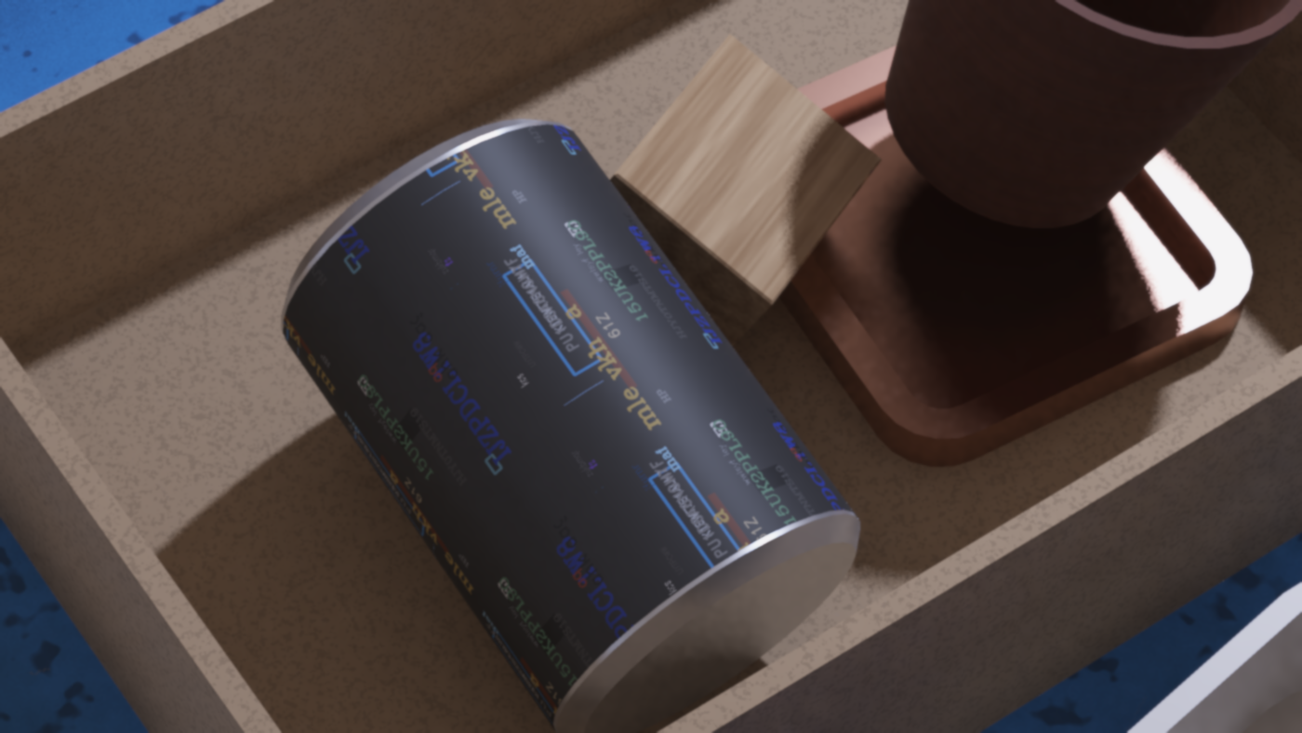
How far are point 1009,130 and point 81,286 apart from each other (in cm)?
20.7

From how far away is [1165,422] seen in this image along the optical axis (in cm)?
81.9

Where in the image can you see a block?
[741, 183]

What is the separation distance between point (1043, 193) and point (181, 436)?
194 millimetres

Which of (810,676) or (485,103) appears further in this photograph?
(485,103)

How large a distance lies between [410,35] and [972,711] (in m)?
0.197

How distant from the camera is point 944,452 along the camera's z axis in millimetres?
806

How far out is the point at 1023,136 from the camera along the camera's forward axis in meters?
0.787

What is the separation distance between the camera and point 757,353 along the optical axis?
82.7 cm

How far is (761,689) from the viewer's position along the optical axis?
0.698m

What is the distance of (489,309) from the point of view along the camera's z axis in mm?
730

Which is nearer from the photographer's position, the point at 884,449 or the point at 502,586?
the point at 502,586

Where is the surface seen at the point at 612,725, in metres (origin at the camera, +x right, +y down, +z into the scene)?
(-0.008, 0.072, 0.746)

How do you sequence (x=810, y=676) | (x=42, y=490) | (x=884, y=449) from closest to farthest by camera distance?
(x=810, y=676), (x=42, y=490), (x=884, y=449)

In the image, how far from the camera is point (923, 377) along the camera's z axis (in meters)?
0.821

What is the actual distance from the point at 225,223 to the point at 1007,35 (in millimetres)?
187

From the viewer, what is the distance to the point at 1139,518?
0.744 metres

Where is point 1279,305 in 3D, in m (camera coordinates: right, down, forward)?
(0.141, -0.014, 0.837)
